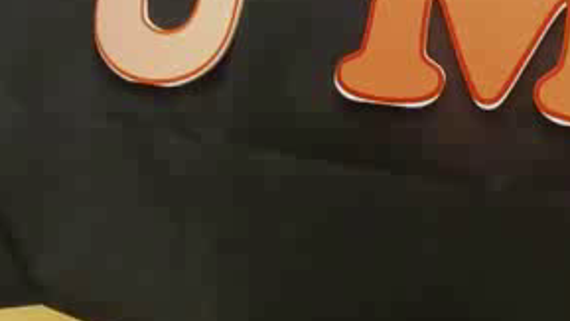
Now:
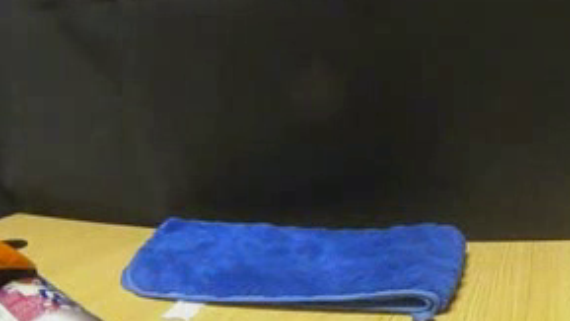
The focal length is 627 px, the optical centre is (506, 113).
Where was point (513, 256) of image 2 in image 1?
out of view
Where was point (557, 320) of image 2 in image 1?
out of view
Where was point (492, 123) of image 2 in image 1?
out of view
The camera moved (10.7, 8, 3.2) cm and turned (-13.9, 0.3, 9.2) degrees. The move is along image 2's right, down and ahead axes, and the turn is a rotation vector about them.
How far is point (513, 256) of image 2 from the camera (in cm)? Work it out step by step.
Match in image 1: out of view, so can't triangulate
Depth by eye ≈ 61.8 cm
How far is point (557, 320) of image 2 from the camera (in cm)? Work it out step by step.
Match in image 1: out of view, so can't triangulate
Depth by eye ≈ 47.5 cm
